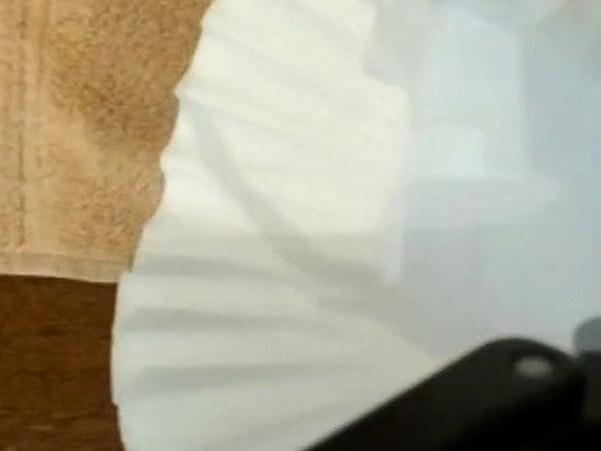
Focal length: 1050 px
From the viewpoint of this photo, point (517, 57) is 178 millimetres away.
Point (102, 347) lies at a distance from point (19, 229) of about 47 millimetres.
The camera's distance to point (123, 120) is greater than its distance to point (241, 260) by 134 millimetres.
